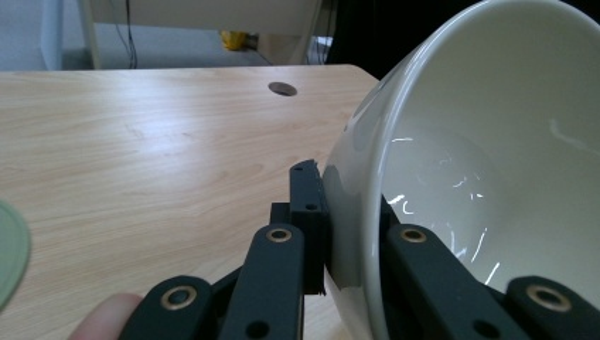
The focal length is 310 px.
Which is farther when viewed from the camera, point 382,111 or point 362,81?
point 362,81

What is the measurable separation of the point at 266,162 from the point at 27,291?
22.8 cm

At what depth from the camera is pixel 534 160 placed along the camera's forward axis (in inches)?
6.37

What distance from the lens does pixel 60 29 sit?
4.389 ft

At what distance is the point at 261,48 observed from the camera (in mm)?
2401

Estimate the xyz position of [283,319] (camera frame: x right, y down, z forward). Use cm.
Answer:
(-0.3, 2.4, 5.0)

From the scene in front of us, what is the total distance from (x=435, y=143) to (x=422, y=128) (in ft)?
0.041

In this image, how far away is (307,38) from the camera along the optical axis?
190.3 cm

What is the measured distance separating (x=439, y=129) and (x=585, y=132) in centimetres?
6.5

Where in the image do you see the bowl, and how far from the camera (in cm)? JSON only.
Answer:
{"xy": [488, 142], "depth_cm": 16.3}

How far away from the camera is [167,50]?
203.1 cm

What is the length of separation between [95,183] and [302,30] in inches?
71.31

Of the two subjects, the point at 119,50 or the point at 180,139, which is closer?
the point at 180,139

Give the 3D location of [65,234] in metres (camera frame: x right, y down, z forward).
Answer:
(-0.177, 0.048, 0.230)

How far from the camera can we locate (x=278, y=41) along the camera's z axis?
2185 millimetres

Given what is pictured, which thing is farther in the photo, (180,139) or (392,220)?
(180,139)

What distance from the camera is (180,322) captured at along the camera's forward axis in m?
0.052

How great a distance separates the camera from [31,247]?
0.217 m
